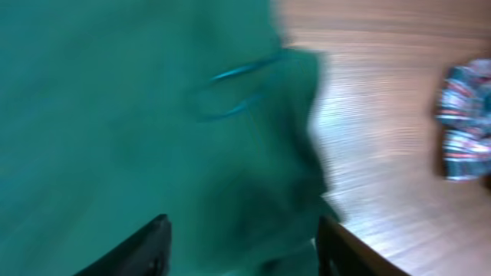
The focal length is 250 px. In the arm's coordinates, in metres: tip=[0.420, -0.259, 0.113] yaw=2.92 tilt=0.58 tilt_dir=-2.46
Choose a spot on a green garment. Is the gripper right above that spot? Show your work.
Green garment: pixel (115, 159)
Going straight down, the gripper lands at: (189, 177)
Gap right in the image ~ -0.056 m
Gap up in the image ~ 0.016 m
Image right, in the arm's axes = (cos(yaw), sin(yaw)) = (cos(2.92), sin(2.92)) = (-0.976, 0.220)
Image up, in the arm's axes = (-sin(yaw), cos(yaw)) = (-0.220, -0.976)
Move = gap right * image right + gap up * image up = -0.056 * (-0.976, 0.220) + 0.016 * (-0.220, -0.976) = (0.051, -0.028) m
Target = tip + move = (0.420, -0.259) + (0.051, -0.028) = (0.471, -0.287) m
Distance to move = sqrt(0.051**2 + (-0.028)**2) = 0.058 m
Lined up (within 0.02 m)? 0.058 >= 0.02, so no
